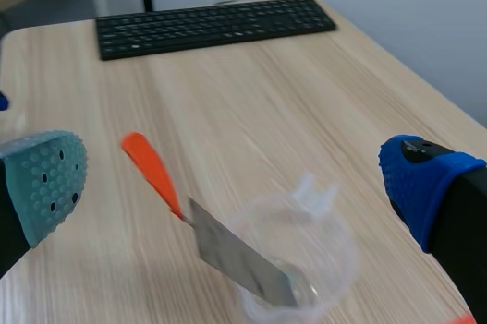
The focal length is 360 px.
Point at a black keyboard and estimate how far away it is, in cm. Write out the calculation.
Pixel: (180, 30)
Edge pixels: (98, 39), (322, 10)
Apparent size = √((322 − 98)² + (39 − 10)²) = 226 px
Real size ≈ 40.4 cm
Distance = focal length × real size / apparent size = 360 × 40.4 / 226 = 64.4 cm
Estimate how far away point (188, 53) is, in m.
0.581
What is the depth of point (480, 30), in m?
0.717
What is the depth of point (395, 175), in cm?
10.5
